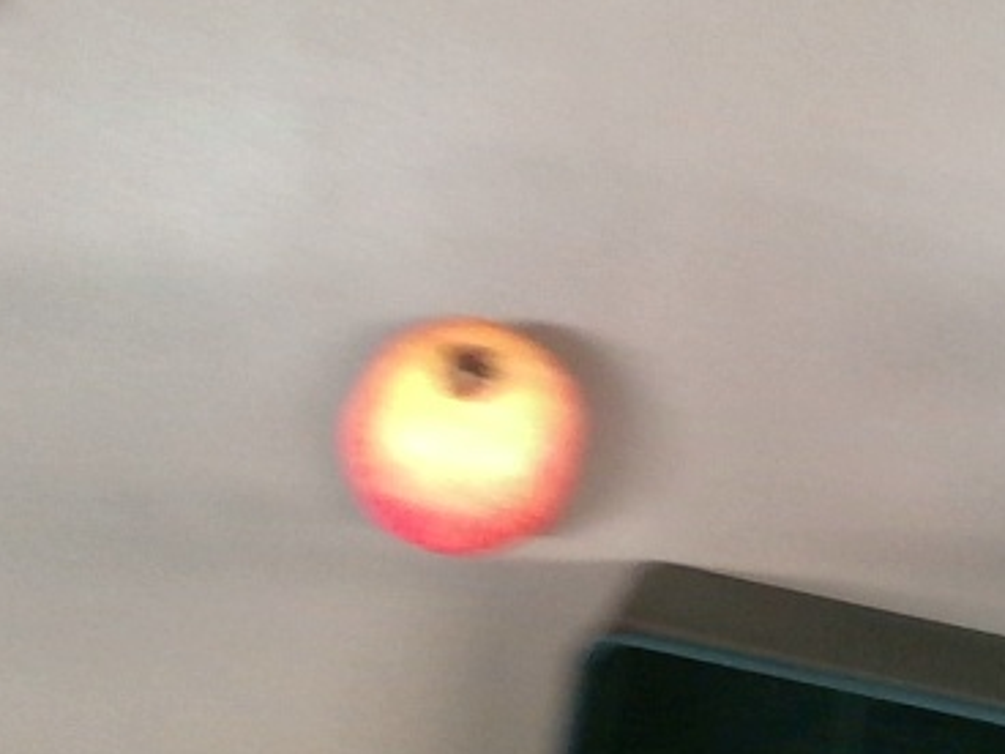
grip width for the apple seen at column 465, row 419 (meters):
0.076
depth reading for the apple seen at column 465, row 419 (meters):
0.321
